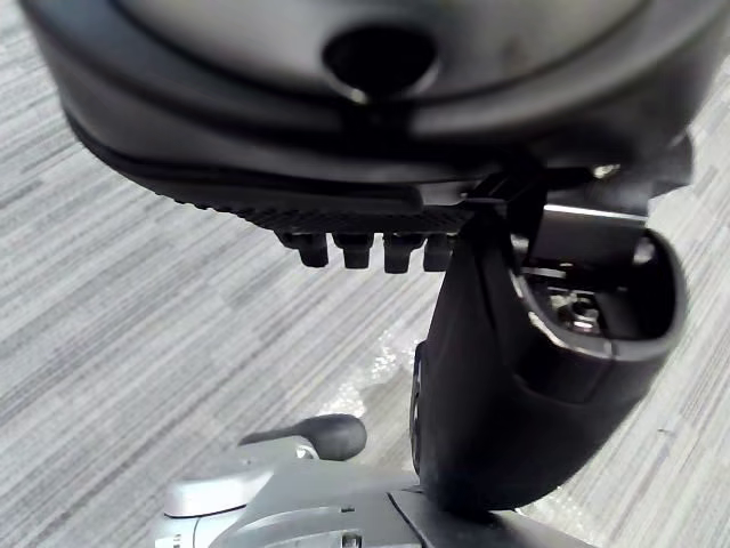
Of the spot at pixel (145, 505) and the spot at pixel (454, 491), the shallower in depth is the spot at pixel (454, 491).
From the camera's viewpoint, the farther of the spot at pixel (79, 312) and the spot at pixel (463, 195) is the spot at pixel (79, 312).
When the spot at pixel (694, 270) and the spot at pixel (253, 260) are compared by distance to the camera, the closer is the spot at pixel (253, 260).
